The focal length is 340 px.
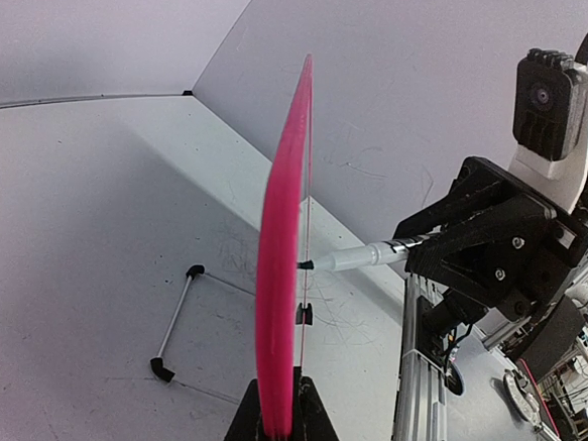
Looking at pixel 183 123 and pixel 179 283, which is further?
pixel 183 123

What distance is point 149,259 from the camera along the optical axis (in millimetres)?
369

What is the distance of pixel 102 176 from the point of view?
412 mm

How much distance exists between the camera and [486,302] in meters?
0.17

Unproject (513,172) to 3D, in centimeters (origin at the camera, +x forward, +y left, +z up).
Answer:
(18.1, -13.6, 2.9)

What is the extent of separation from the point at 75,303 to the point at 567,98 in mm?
389

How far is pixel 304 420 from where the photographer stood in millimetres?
71

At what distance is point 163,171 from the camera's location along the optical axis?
51.4cm

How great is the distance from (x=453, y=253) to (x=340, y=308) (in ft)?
1.30

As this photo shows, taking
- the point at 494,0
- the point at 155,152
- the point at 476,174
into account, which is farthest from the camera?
the point at 494,0

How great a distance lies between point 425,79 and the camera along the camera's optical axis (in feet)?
2.25

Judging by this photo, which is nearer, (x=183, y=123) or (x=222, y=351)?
(x=222, y=351)

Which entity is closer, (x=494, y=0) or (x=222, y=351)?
(x=222, y=351)

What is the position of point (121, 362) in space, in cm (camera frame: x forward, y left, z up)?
(25.9, 15.1, -12.6)

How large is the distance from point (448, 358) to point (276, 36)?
0.81 m

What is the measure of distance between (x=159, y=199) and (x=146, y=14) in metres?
0.37

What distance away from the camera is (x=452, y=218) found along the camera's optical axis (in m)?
0.16

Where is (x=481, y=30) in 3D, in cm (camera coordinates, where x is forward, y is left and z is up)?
(60.8, -42.2, 41.9)

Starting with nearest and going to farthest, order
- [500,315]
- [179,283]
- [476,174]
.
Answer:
[476,174] < [179,283] < [500,315]

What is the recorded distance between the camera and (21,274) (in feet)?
0.80

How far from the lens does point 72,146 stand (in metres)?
0.41

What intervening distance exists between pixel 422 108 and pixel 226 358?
0.65 m

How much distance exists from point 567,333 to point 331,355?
137.6 cm
